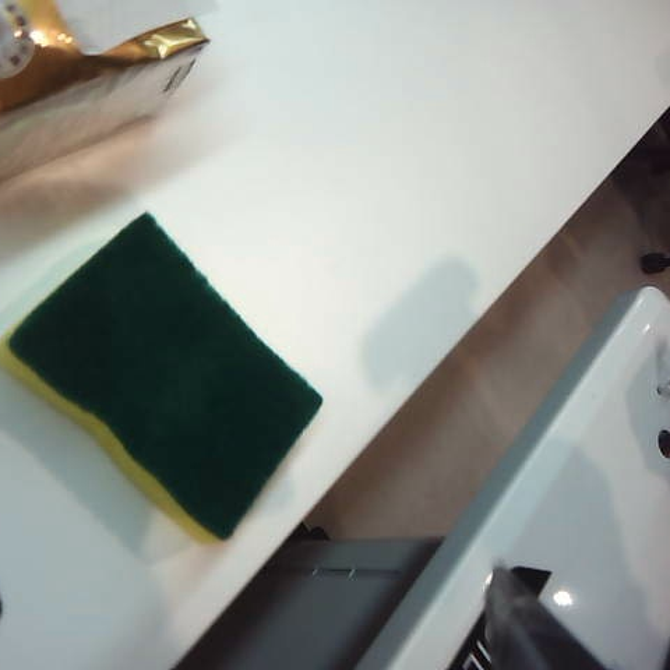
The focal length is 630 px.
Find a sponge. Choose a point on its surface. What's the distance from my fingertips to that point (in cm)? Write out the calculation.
Where the fingertips would meet: pixel (240, 590), depth ≈ 9.5 cm
Sponge: pixel (137, 349), depth ≈ 21.9 cm
Ahead = object depth − fingertip depth = 21.9 − 9.5 = 12.4 cm
Right of the fingertips ≈ -4.8 cm
Down from the fingertips ≈ -3.3 cm
Straight-line distance = √(ahead² + right² + down²) = √(12.4² + (-4.8)² + (-3.3)²) = 13.7 cm
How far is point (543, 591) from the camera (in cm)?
35.3
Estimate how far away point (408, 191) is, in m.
0.350
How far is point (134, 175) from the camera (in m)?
0.262
